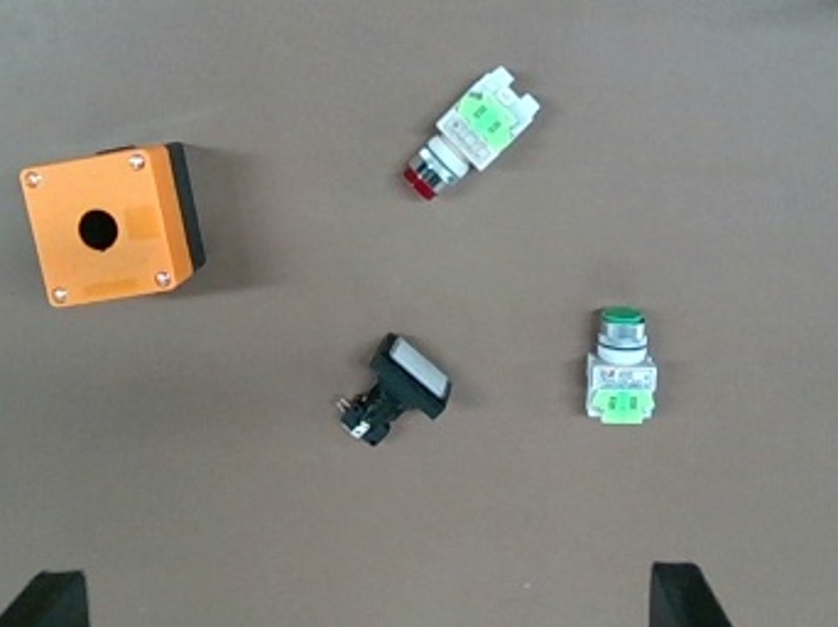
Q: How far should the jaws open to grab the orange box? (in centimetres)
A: 8.6 centimetres
